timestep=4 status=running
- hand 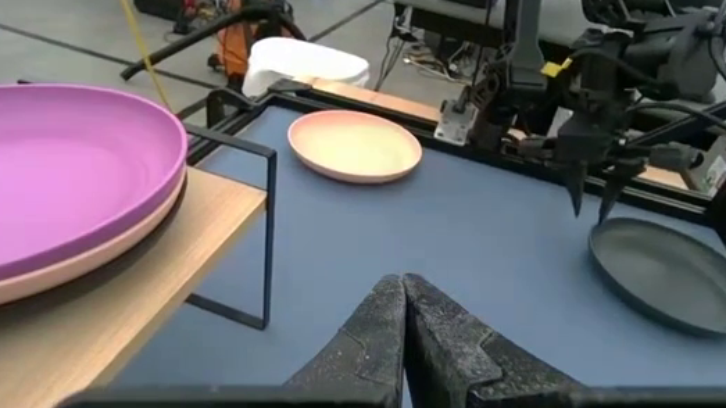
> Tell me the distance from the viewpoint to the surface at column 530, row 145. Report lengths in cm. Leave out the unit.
56.7
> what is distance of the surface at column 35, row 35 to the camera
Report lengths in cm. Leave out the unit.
303.7
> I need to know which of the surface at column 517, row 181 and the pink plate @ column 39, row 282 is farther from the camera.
surface at column 517, row 181
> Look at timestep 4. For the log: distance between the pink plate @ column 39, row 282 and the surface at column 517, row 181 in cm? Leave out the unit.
63.4
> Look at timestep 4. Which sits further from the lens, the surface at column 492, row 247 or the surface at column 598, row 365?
surface at column 492, row 247
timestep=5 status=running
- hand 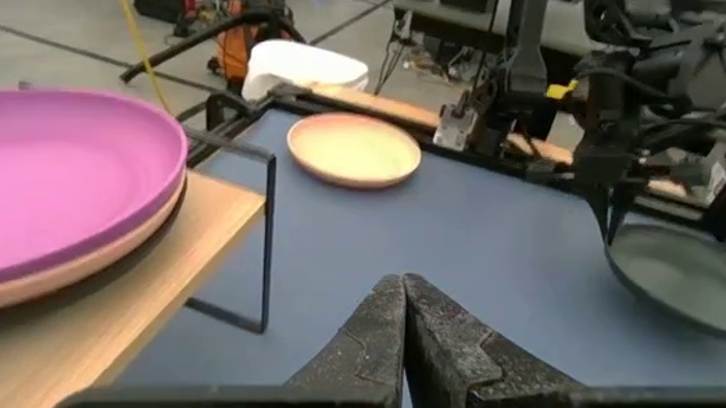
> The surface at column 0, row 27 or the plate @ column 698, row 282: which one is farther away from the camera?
surface at column 0, row 27
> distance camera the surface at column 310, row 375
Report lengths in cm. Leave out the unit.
6.1
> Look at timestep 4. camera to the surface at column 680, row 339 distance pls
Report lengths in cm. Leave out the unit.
45.9
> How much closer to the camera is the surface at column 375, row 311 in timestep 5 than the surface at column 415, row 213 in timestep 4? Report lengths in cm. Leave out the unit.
49.7
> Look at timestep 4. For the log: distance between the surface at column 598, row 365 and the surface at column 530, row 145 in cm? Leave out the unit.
27.3
